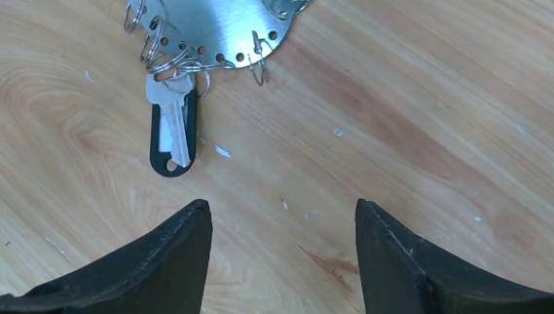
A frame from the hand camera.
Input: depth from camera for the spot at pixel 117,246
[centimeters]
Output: About 20.7 cm.
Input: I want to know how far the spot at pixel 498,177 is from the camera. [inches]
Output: About 6.7 in.
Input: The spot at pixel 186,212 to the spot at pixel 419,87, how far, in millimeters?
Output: About 110 mm.
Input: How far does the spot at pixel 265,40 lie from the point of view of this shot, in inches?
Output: About 7.4 in.
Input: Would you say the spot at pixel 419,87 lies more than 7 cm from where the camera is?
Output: Yep.
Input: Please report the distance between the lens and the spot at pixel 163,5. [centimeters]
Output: About 19.8 cm.
